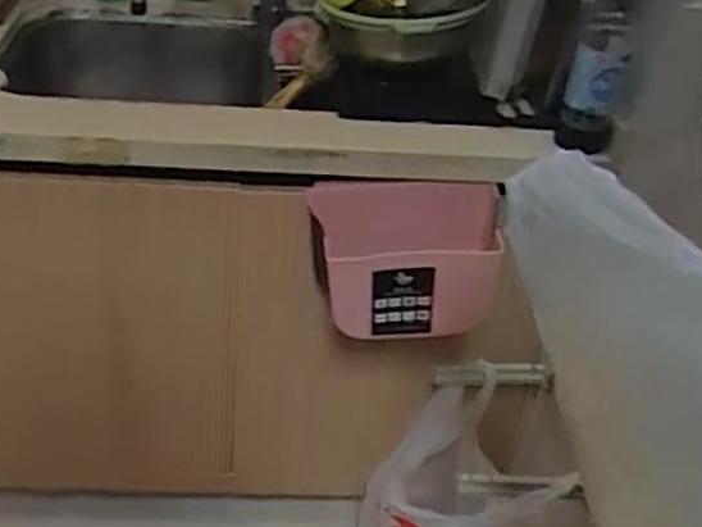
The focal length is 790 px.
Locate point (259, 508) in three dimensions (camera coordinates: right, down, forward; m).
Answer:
(-0.172, 0.457, 1.488)

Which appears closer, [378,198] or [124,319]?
[378,198]

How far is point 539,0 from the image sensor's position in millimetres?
1107

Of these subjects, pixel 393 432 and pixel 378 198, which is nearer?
pixel 378 198

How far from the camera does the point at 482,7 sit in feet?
3.55

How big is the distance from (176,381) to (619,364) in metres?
0.98

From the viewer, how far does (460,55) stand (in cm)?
110.9

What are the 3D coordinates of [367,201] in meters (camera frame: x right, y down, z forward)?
(0.021, -0.083, 1.070)

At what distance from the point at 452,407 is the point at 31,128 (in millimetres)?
738

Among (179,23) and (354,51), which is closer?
(354,51)

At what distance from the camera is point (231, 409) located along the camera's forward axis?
1353 mm

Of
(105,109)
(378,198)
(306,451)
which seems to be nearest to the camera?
(105,109)

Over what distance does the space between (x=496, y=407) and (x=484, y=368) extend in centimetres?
12.0

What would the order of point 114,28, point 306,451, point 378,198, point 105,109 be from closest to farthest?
point 105,109 < point 378,198 < point 114,28 < point 306,451

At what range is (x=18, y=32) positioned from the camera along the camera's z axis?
3.592 feet

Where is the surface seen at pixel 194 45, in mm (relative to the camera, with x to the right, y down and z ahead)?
(-256, -355, 1267)

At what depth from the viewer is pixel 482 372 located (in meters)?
1.19

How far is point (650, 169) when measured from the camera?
110.3 cm

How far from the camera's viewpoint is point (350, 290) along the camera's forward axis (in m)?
0.98

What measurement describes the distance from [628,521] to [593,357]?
10.3cm

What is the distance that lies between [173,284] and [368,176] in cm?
35.5

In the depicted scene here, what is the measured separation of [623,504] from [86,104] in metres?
0.76

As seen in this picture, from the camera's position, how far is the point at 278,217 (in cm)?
105.1
